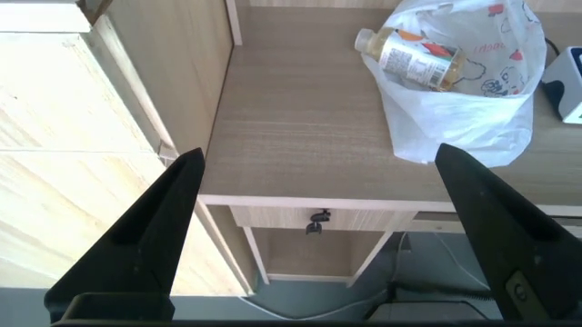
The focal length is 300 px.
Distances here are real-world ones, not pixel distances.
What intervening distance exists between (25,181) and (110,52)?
23.9cm

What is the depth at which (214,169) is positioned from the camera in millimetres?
414

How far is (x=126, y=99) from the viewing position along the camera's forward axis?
0.806ft

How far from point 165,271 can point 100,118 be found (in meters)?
0.216

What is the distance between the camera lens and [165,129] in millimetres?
295

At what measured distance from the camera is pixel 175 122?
31.9cm

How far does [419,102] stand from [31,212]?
0.532m

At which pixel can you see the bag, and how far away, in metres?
[464, 100], 0.332 metres

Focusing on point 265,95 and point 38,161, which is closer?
point 38,161

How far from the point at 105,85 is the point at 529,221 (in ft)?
0.852

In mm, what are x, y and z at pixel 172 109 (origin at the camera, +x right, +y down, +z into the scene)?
(-117, -63, 310)

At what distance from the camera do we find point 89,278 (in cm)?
7.2

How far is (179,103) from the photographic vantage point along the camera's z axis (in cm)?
32.9

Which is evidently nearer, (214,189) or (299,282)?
(214,189)

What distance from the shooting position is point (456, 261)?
102.4 cm

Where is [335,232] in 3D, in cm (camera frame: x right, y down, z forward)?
(15.0, 19.4, 96.1)

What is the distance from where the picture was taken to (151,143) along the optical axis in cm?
29.0

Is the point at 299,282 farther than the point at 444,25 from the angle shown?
Yes
